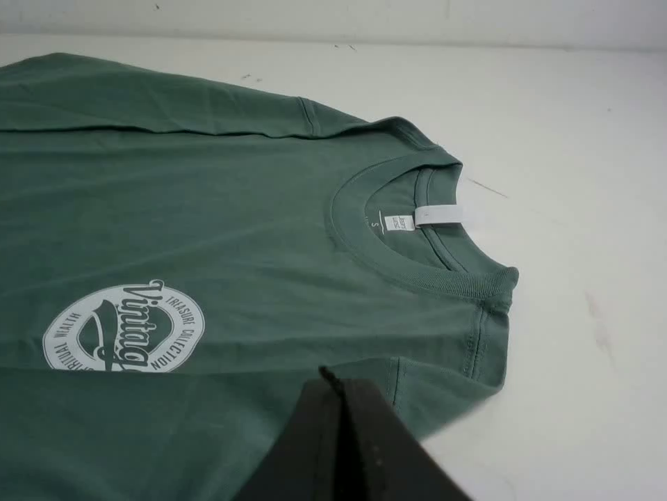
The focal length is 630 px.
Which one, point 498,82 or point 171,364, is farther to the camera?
point 498,82

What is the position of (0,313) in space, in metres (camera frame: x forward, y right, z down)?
(0.322, -0.172, 0.032)

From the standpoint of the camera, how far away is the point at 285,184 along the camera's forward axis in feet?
1.508

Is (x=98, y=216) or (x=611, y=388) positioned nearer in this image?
(x=611, y=388)

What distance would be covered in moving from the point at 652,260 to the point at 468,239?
118 mm

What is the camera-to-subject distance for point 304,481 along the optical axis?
8.0cm

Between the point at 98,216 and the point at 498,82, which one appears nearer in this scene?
the point at 98,216

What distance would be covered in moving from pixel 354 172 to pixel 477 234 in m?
0.108

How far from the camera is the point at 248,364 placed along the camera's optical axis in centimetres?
31.4

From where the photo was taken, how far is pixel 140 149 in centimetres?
48.1

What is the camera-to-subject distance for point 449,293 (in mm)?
362

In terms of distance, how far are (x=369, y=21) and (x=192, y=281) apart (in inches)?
19.93

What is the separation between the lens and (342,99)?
61.7 centimetres

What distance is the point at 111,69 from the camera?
0.546 m

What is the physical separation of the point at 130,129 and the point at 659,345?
0.410 metres

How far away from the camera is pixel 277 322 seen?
0.339m

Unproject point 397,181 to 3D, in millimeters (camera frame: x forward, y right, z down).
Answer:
(472, 48, -52)
